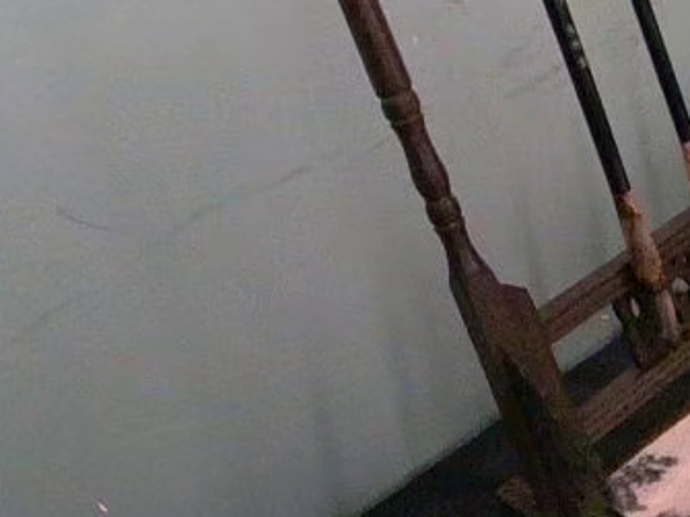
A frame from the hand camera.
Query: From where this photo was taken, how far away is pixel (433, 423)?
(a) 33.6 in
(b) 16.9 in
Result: b
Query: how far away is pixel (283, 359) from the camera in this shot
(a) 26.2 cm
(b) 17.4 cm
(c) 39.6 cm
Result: c
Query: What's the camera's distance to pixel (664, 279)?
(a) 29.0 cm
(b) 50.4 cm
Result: a
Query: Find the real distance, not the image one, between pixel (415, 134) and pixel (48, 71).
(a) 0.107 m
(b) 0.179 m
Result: b
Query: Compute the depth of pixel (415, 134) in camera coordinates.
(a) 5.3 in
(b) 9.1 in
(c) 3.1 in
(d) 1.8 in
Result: b
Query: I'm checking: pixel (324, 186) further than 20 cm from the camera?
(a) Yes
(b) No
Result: a
